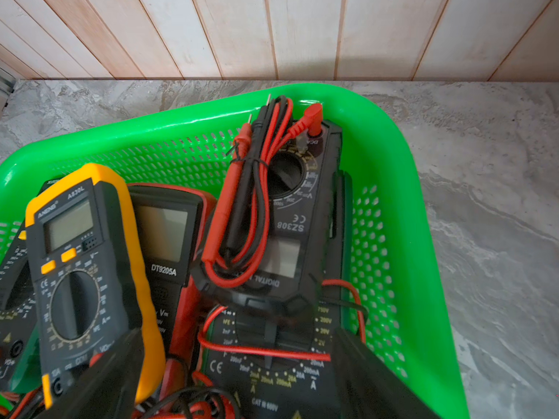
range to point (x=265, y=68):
31.2 centimetres
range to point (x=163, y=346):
13.5 centimetres
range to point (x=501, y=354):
20.8 centimetres
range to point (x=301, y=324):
13.3 centimetres
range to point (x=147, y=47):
30.7 centimetres
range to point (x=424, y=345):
13.1 centimetres
